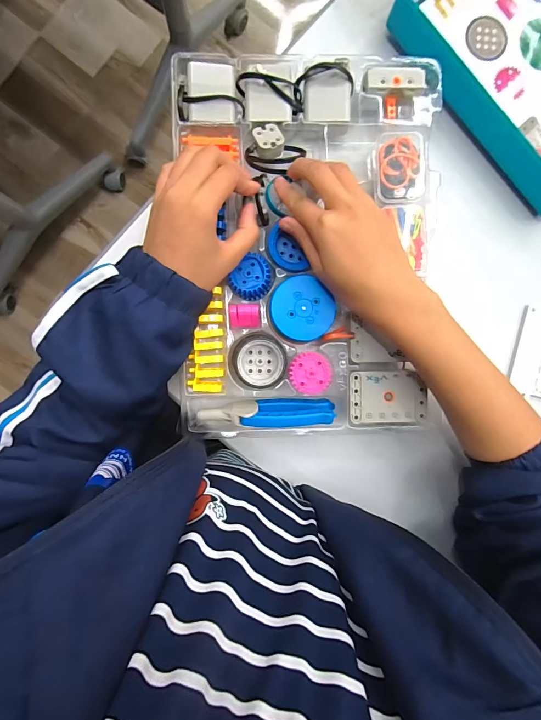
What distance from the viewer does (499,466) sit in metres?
0.301

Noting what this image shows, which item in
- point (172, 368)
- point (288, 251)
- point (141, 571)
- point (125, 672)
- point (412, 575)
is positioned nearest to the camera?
point (125, 672)

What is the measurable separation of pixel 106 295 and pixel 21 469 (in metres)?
0.156

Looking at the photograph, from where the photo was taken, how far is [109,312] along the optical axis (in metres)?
0.289

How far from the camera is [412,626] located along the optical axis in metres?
0.171

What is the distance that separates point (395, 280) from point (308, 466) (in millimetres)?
203

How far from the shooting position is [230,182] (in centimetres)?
28.1

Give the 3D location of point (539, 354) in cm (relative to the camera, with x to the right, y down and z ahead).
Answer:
(28.4, -0.6, 38.2)

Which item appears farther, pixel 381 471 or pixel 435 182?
pixel 381 471

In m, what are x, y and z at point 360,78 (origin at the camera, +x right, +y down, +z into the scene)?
(0.084, -0.263, 0.337)

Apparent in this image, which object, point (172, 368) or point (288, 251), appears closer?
point (172, 368)

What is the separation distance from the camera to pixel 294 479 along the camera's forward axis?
375mm

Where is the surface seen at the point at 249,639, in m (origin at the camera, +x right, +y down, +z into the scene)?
(-0.009, 0.124, 0.161)

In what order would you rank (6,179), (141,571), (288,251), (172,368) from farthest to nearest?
(6,179), (288,251), (172,368), (141,571)

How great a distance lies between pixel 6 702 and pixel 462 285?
47.3 cm

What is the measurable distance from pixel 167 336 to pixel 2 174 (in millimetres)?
1038

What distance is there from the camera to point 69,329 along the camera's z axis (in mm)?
298

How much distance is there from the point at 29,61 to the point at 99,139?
22.6 cm

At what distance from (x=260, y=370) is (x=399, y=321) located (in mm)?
135

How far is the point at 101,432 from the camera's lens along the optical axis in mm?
335

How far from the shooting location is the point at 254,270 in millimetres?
333

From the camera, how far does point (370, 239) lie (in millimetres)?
278
